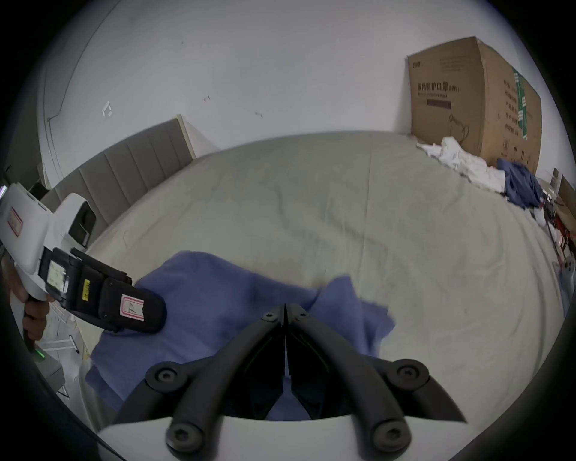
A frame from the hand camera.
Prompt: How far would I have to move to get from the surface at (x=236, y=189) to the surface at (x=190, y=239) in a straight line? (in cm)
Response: 18.4

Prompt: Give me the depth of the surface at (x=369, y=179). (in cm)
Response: 34.6

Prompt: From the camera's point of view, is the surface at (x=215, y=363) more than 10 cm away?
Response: no

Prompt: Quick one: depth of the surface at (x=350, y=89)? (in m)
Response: 0.685

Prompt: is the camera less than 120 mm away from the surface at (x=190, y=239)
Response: no

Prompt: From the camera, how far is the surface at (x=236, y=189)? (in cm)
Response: 42.0

